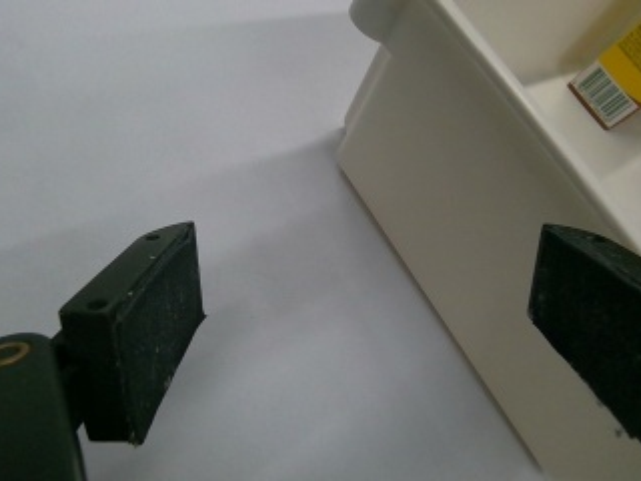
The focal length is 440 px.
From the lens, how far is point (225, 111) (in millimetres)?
176

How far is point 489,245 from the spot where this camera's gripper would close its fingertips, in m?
0.050

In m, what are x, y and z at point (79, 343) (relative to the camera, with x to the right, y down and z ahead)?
(-0.037, 0.016, 0.067)

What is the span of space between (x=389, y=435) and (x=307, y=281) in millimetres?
59

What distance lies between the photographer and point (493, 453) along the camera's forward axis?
0.155 metres

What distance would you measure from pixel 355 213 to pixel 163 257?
104 millimetres

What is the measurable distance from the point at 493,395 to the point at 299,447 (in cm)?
7.9

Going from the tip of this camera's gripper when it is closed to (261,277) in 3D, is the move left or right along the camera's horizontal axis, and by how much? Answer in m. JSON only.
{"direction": "left", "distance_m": 0.031}

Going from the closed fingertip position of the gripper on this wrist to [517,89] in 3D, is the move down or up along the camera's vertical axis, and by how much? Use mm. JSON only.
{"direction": "up", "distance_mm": 46}

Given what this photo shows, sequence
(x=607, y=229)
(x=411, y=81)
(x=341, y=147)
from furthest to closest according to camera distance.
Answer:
(x=341, y=147), (x=411, y=81), (x=607, y=229)

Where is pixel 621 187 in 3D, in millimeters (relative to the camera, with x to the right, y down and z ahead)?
(184, -32, 262)

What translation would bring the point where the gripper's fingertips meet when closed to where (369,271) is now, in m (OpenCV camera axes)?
(0.009, 0.004, 0.055)

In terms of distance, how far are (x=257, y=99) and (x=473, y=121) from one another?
97mm

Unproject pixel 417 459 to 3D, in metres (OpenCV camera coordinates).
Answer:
(0.032, 0.073, 0.144)

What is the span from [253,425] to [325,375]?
0.028 metres

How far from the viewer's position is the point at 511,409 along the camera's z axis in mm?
156

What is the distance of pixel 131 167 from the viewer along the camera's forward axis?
15.1 centimetres

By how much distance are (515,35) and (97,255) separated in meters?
0.213

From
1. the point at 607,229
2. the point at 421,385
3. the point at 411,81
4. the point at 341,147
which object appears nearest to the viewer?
the point at 607,229

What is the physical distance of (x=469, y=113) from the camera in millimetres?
124

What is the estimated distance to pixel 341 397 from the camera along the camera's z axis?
0.473 feet

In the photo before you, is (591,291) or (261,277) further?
(261,277)

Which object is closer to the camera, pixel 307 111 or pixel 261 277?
pixel 261 277

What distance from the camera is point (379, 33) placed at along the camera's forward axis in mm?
135

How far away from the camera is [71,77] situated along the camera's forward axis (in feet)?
0.517

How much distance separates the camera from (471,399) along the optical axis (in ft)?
0.528

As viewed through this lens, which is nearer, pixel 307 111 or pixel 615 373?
pixel 615 373
